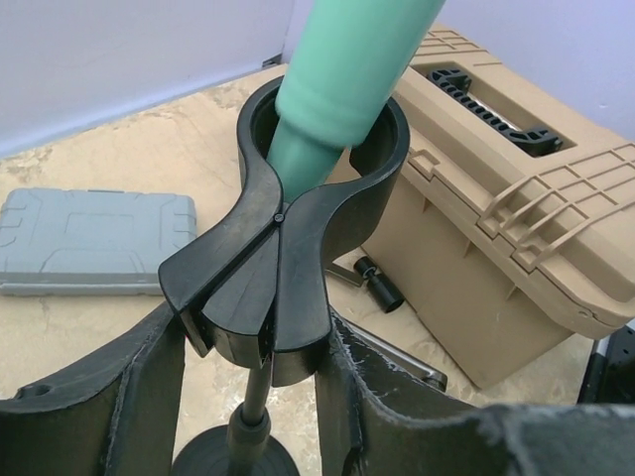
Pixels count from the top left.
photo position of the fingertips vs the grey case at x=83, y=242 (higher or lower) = lower
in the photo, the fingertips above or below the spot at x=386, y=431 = above
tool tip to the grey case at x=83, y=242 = 327 mm
